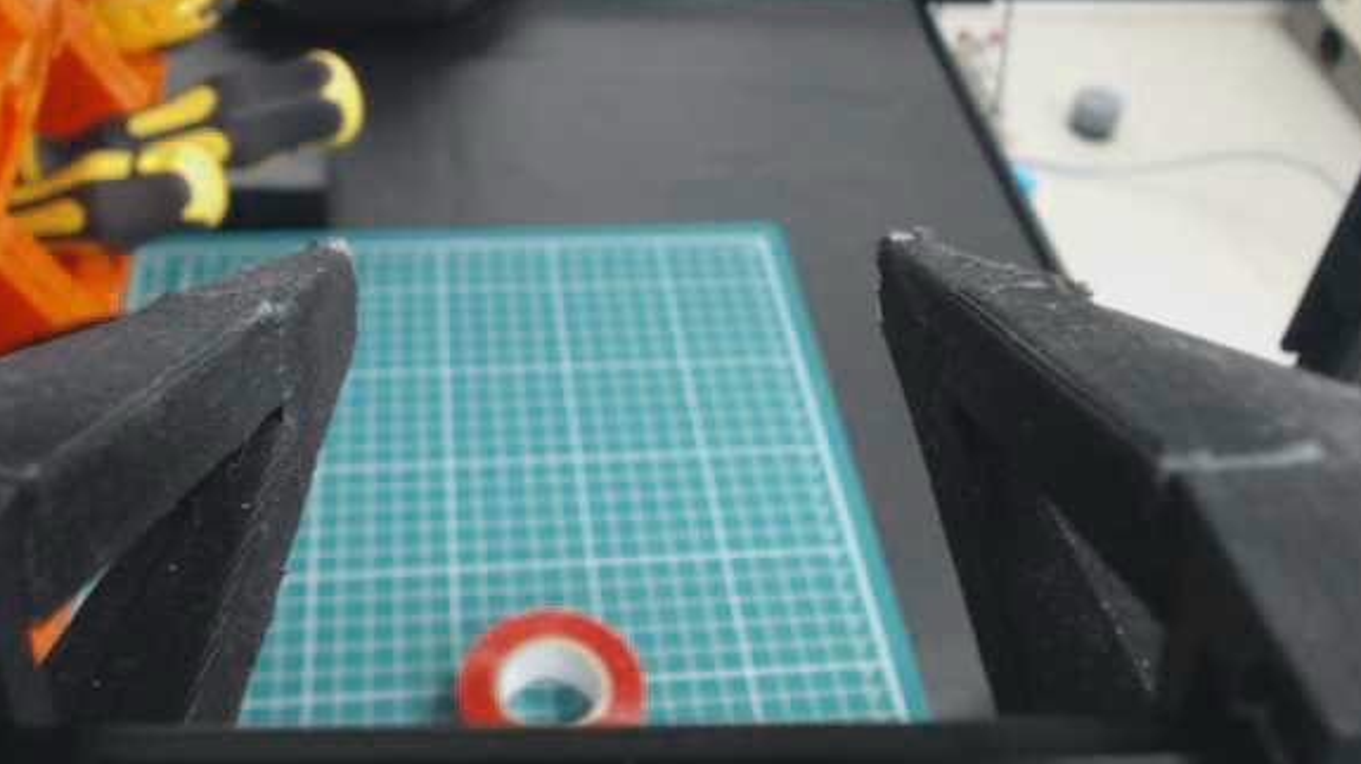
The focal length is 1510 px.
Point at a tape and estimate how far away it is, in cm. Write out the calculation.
Position in the image: (543, 649)
Edge pixels: (462, 668), (640, 668)
Size in pixels = 640 − 462 = 178 px
Real size ≈ 5.8 cm
Depth = focal length × real size ÷ size in pixels = 1510 × 5.8 ÷ 178 = 49.2 cm
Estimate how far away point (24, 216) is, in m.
0.415
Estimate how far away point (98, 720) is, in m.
0.121
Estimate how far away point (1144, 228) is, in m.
2.000
